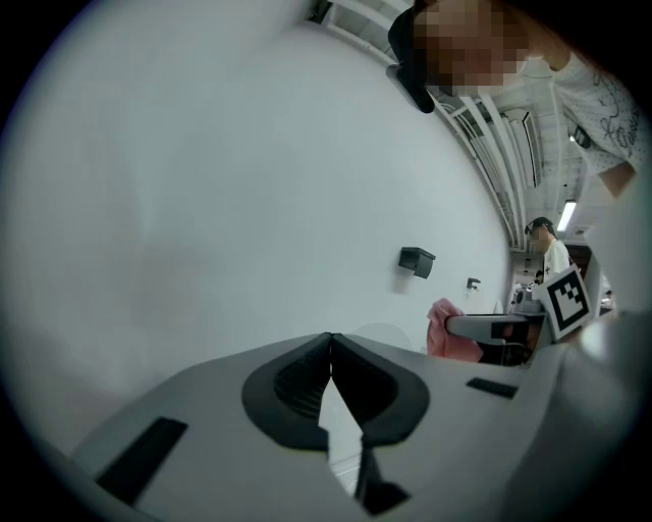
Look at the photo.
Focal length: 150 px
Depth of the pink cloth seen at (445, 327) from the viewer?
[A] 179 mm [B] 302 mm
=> [A] 179 mm
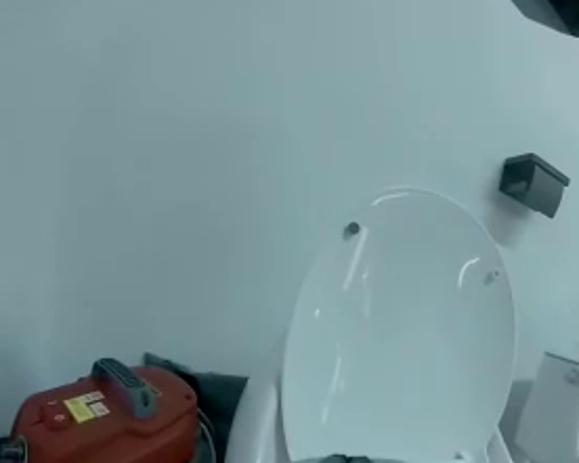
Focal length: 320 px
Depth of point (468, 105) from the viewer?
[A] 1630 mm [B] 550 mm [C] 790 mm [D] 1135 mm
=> [C] 790 mm
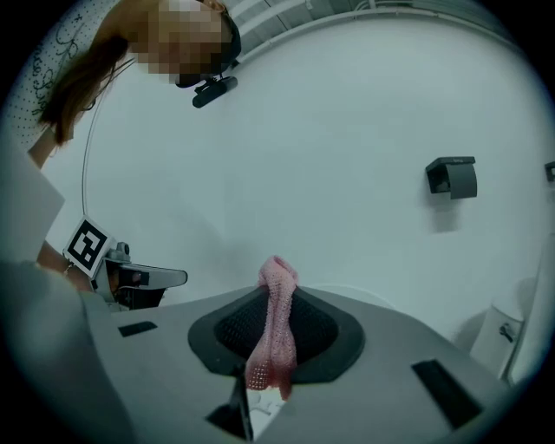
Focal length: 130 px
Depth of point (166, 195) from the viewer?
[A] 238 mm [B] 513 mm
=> [B] 513 mm
